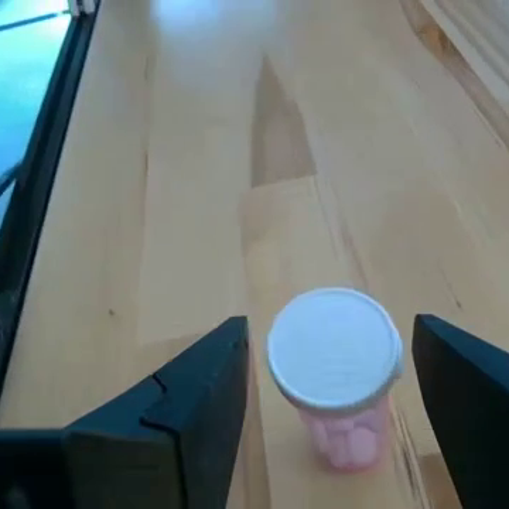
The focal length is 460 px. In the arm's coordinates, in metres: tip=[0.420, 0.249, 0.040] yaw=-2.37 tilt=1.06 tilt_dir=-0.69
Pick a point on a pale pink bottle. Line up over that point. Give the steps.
Pale pink bottle: pixel (334, 341)
Going straight down, the gripper lands at: (339, 332)
Offset right in the picture ≈ 0.000 m
Offset up in the picture ≈ -0.010 m
Picture right, in the arm's axes = (cos(yaw), sin(yaw)) = (cos(-2.37), sin(-2.37)) = (-0.717, -0.697)
Picture up, in the arm's axes = (-sin(yaw), cos(yaw)) = (0.697, -0.717)
Move = offset right × picture right + offset up × picture up = 0.000 × (-0.717, -0.697) + (-0.010) × (0.697, -0.717) = (-0.007, 0.007) m
Target = tip + move = (0.420, 0.249) + (-0.007, 0.007) = (0.413, 0.256) m
Length of the move = √((-0.007)² + 0.007²) = 0.010 m
Lined up before moving (within 0.02 m)? 0.010 < 0.02, so yes
